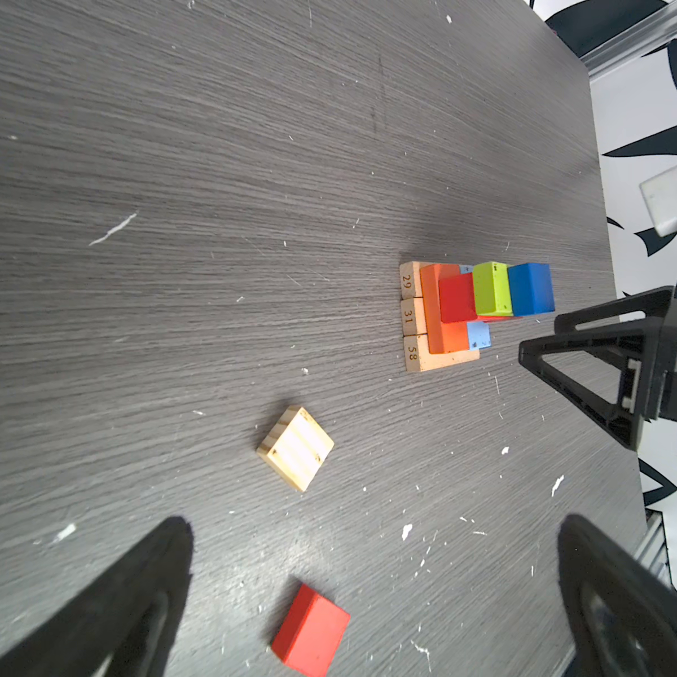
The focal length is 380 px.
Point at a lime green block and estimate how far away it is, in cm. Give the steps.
Position in the image: (489, 273)
Edges: (489, 262), (494, 315)
Span in pixels = √((494 - 489)² + (315 - 262)²) = 53 px
Physical span ≈ 3.0 cm
Depth = focal length · physical span / span in pixels = 380 · 3.0 / 53 = 21.5 cm
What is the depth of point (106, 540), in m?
0.153
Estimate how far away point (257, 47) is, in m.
0.222
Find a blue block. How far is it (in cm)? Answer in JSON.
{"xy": [531, 276], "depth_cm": 22.9}
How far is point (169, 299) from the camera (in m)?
0.178
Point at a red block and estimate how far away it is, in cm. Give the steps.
Position in the image: (306, 645)
Edges: (285, 620), (338, 646)
Span in pixels = √((338 - 285)² + (646 - 620)²) = 59 px
Physical span ≈ 3.2 cm
Depth = focal length · physical span / span in pixels = 380 · 3.2 / 59 = 20.6 cm
